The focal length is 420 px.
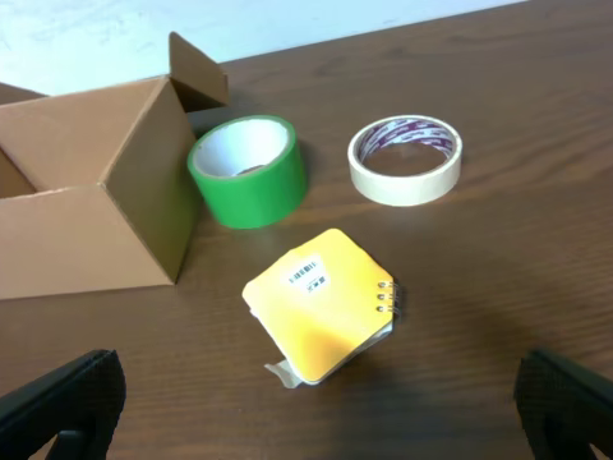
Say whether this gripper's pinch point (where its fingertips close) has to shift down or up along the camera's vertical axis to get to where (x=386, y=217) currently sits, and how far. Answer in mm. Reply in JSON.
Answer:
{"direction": "up", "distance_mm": 44}

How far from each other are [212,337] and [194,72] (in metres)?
0.23

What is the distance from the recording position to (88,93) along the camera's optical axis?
0.34 m

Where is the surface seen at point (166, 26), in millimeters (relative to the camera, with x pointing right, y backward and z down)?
(-186, -554, -272)

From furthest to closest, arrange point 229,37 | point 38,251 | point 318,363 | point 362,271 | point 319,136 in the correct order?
point 229,37, point 319,136, point 38,251, point 362,271, point 318,363

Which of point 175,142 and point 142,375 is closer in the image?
point 142,375

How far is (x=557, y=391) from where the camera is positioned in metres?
0.08

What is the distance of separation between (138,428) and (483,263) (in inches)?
9.15

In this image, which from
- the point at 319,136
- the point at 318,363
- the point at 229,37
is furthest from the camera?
the point at 229,37

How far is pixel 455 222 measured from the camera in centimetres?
29.6

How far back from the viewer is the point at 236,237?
0.33 metres

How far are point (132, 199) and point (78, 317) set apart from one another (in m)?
0.11

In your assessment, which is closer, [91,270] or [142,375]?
[142,375]

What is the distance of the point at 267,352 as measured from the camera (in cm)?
25.6

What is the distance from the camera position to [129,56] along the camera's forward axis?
1.914 feet

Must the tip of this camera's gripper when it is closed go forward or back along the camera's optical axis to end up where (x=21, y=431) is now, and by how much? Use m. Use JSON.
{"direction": "back", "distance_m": 0.027}

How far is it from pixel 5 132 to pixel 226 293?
0.27 m

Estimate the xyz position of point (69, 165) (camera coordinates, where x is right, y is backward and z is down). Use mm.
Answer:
(-228, -402, -62)

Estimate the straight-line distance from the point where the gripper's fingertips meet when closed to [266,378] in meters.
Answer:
0.16

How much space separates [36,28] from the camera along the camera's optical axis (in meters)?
0.56

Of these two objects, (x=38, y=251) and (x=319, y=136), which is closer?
(x=38, y=251)

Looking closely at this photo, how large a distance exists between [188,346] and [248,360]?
0.04 meters

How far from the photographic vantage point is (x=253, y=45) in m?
0.57

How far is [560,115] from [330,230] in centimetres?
24.1

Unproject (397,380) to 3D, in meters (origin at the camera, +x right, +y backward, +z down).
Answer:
(0.051, -0.227, 0.083)

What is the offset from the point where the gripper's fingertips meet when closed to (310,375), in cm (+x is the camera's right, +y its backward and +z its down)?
(0.0, -13.0, 4.4)

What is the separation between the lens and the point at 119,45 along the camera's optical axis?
0.57 meters
